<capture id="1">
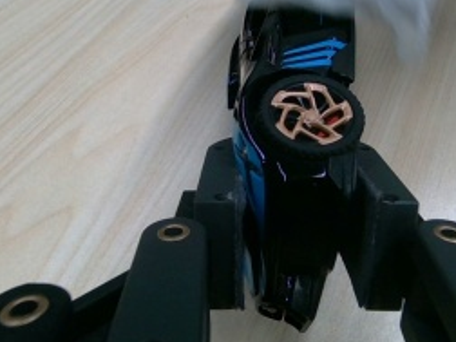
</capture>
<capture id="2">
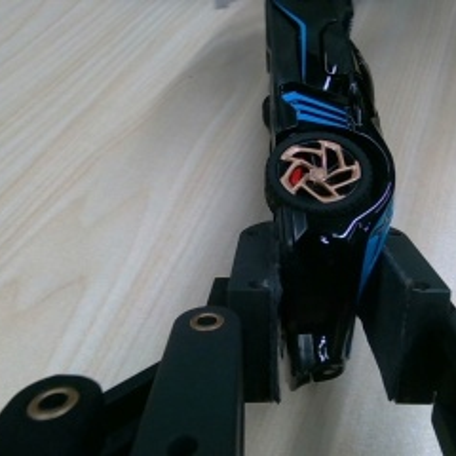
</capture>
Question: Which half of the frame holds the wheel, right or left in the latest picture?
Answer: Right.

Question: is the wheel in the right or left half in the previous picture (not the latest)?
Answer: Right.

